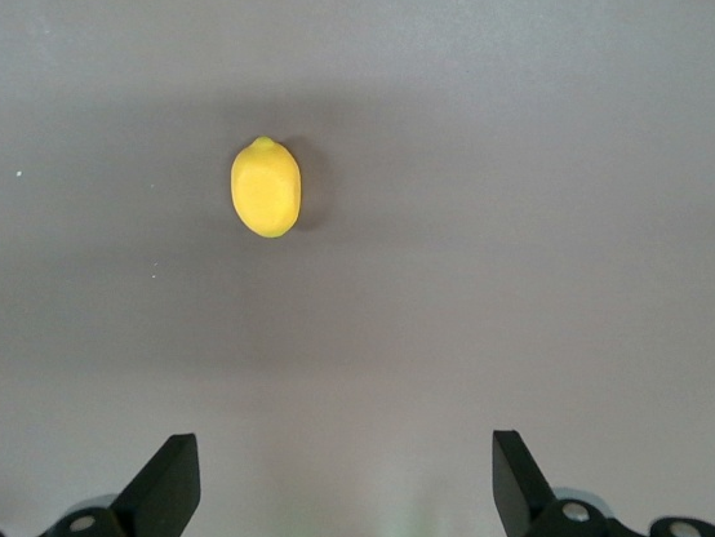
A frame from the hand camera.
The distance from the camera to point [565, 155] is 0.457 m.
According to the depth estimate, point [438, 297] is 0.522 m from the camera.
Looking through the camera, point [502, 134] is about 0.455 m away.
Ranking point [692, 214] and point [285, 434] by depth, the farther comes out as point [285, 434].
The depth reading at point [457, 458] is 0.600 m.
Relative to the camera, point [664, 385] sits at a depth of 0.543 m.
